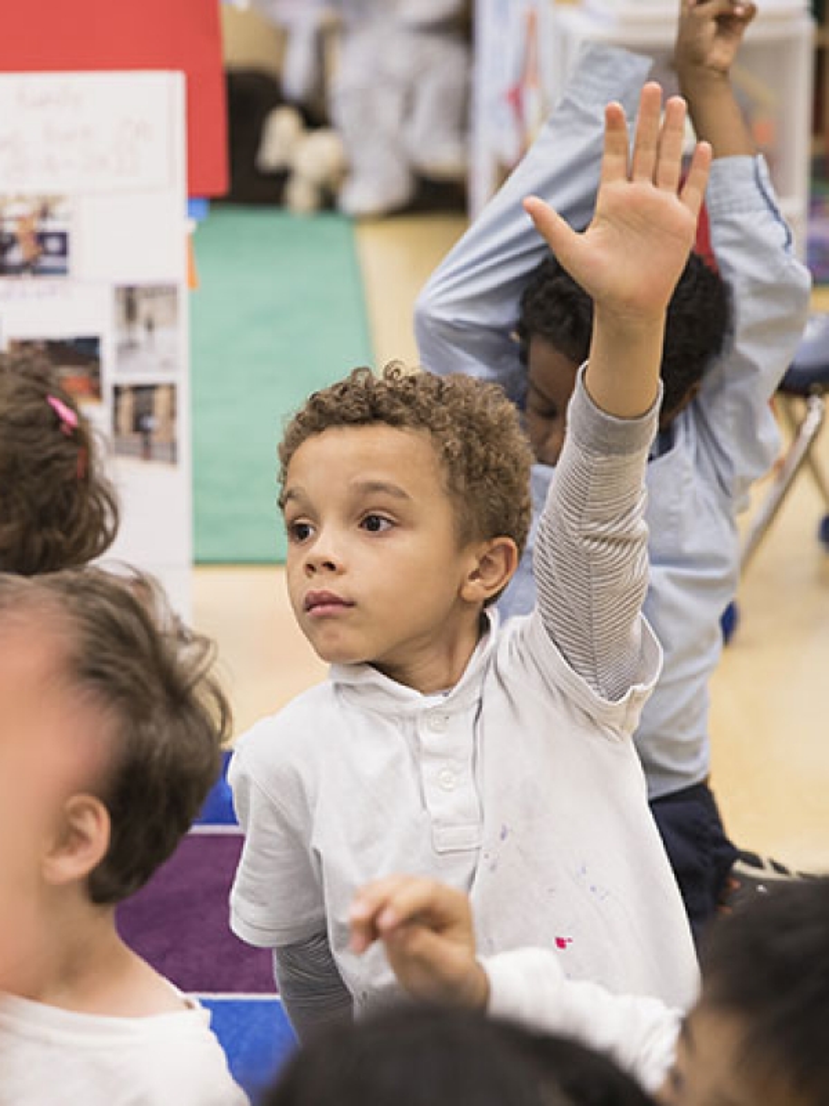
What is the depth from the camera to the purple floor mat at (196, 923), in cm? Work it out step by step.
Edges: (199, 833), (199, 993)
Actual size across the view ≈ 19.8 cm
Apparent size = 993 - 833 = 160 px
Focal length ≈ 2840 px
Distance from the camera = focal length * actual size / apparent size = 2840 * 19.8 / 160 = 351.4 cm
